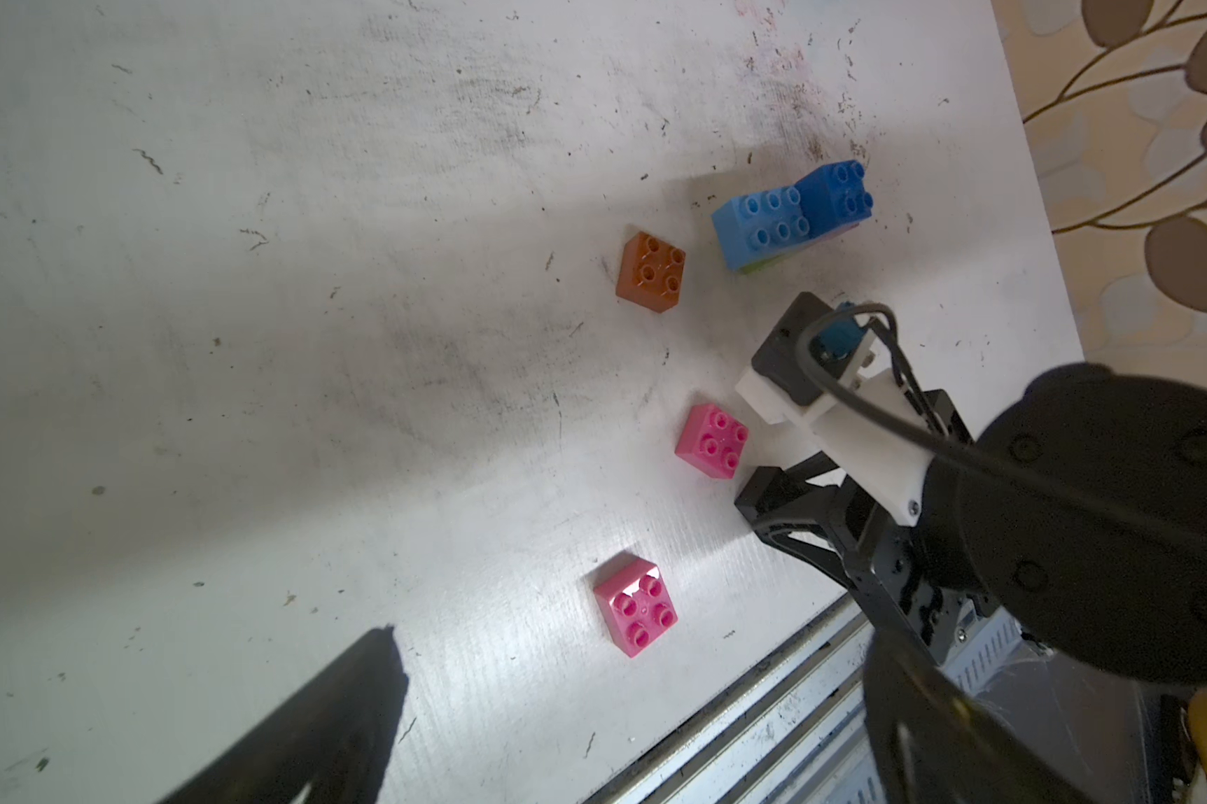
Q1. please estimate depth for the orange brick
[cm] Use a full sentence.
A1. From the viewpoint of this photo, the orange brick is 25.9cm away.

Q2. is the orange brick thinner than 5cm across
Return a boolean.
A2. true

